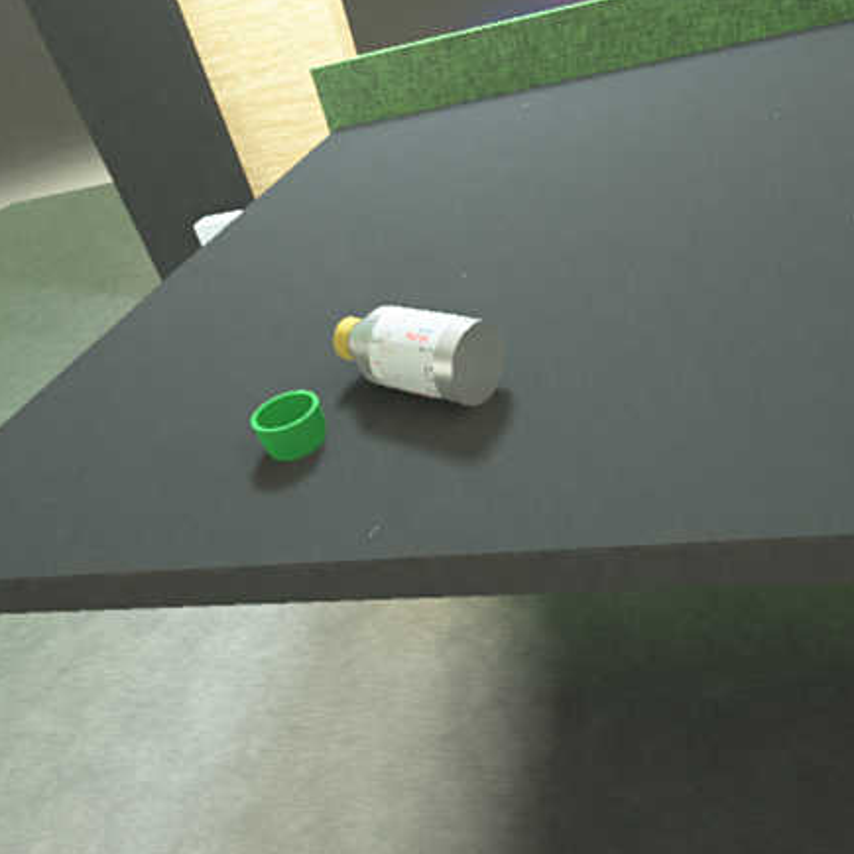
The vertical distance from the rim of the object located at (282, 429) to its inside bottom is 0.7 in.
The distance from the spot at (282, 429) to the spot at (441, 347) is 4.3 in.
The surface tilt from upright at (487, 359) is 0 degrees.
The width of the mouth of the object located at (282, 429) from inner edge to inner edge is 1.5 in.
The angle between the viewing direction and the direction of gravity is 57 degrees.
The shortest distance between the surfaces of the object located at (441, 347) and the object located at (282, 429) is 1.4 in.
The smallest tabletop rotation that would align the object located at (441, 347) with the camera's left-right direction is 40 degrees.
